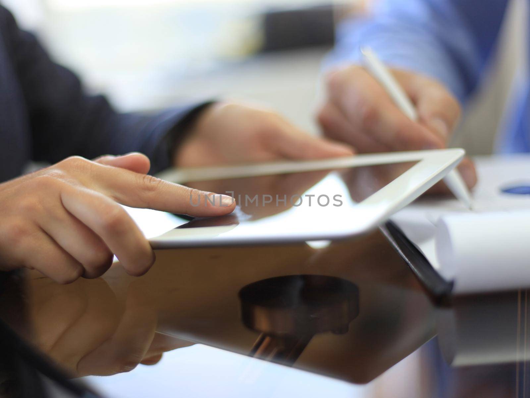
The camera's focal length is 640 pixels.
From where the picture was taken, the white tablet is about thirty-six centimetres away.
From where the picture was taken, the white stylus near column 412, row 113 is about fifty-one centimetres away.
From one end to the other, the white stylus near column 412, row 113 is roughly fifteen centimetres.
